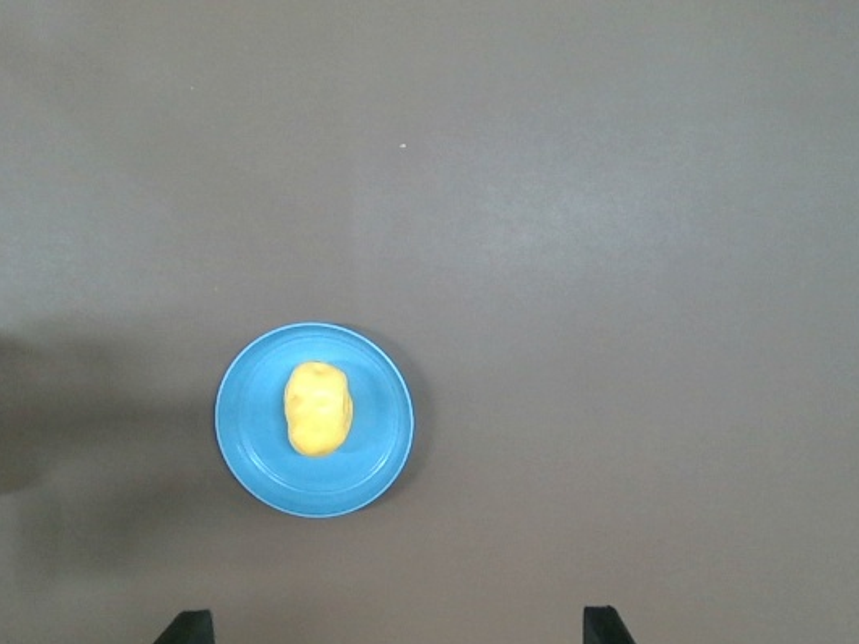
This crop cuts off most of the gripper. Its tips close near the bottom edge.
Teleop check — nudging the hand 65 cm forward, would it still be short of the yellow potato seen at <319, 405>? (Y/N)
N
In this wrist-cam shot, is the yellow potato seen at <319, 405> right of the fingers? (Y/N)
N
